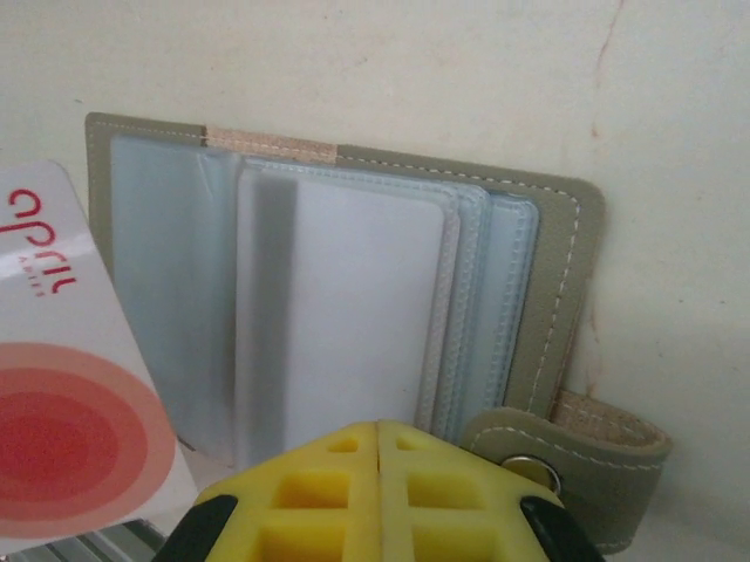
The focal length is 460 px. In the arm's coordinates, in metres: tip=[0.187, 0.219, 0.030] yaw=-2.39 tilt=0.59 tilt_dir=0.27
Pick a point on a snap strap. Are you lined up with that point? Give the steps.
Snap strap: pixel (592, 451)
Spot straight below the gripper: (405, 421)
Gap right in the picture ~ 0.039 m
Gap up in the picture ~ 0.013 m (measured parallel to the ground, though from here the point appears below the landing spot)
Picture right, in the arm's axes = (cos(yaw), sin(yaw)) = (cos(-2.39), sin(-2.39)) = (-0.731, -0.683)
Picture up, in the arm's axes = (-sin(yaw), cos(yaw)) = (0.683, -0.731)
Move = gap right * picture right + gap up * picture up = 0.039 * (-0.731, -0.683) + 0.013 * (0.683, -0.731) = (-0.020, -0.036) m
Goal = tip + move = (0.187, 0.219) + (-0.020, -0.036) = (0.167, 0.183) m
Distance to move = sqrt((-0.020)**2 + (-0.036)**2) = 0.041 m
Lined up (within 0.02 m)? 0.041 >= 0.02, so no
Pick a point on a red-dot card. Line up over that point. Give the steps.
Red-dot card: pixel (65, 410)
Spot straight below the gripper: (405, 421)
Gap right in the picture ~ -0.060 m
Gap up in the picture ~ 0.005 m
Picture right, in the arm's axes = (cos(yaw), sin(yaw)) = (cos(-2.39), sin(-2.39)) = (-0.731, -0.683)
Picture up, in the arm's axes = (-sin(yaw), cos(yaw)) = (0.683, -0.731)
Move = gap right * picture right + gap up * picture up = -0.060 * (-0.731, -0.683) + 0.005 * (0.683, -0.731) = (0.047, 0.037) m
Goal = tip + move = (0.187, 0.219) + (0.047, 0.037) = (0.234, 0.256) m
Distance to move = sqrt(0.047**2 + 0.037**2) = 0.060 m
Already lined up (within 0.02 m)? 0.060 >= 0.02, so no
